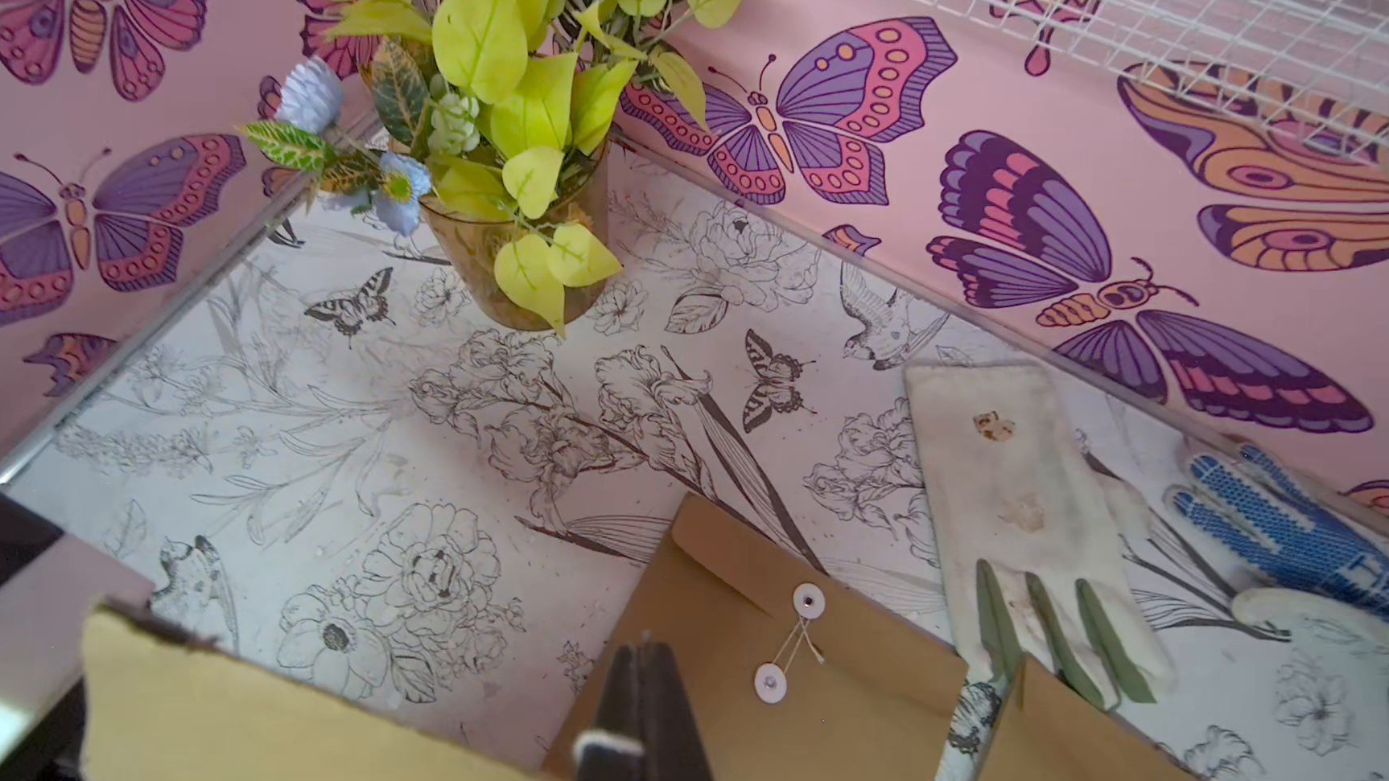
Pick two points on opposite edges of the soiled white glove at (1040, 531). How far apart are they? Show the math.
Physical span ≈ 18.2 cm
Edge pixels: (938, 551), (1146, 511)
Apparent span = √((1146 − 938)² + (551 − 511)²) = 212 px
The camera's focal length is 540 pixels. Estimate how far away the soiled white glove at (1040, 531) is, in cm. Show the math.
Distance from the camera = focal length × physical span ÷ apparent span = 540 × 18.2 ÷ 212 = 46.4 cm
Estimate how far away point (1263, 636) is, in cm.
42.0
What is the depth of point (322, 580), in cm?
43.9
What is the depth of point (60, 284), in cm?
50.7
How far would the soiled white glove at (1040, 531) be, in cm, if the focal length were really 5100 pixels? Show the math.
Distance from the camera = focal length × physical span ÷ apparent span = 5100 × 18.2 ÷ 212 = 437.8 cm
